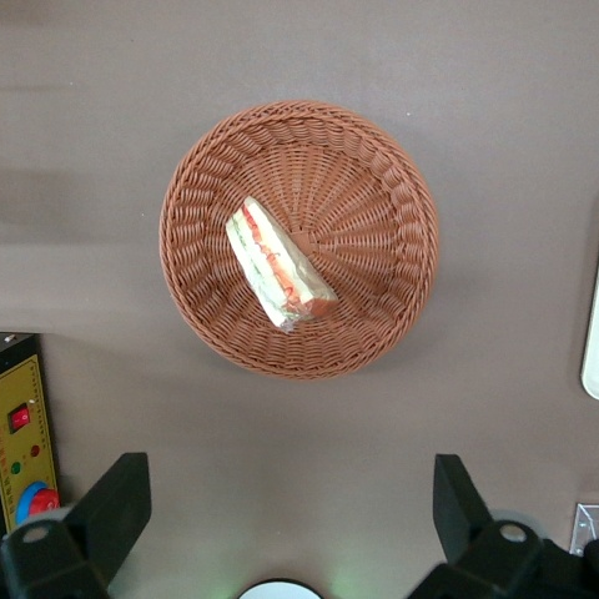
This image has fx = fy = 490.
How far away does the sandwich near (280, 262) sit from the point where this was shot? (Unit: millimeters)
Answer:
Somewhere near 463 millimeters.
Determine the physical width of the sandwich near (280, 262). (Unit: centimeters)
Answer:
About 6.1 centimeters across.
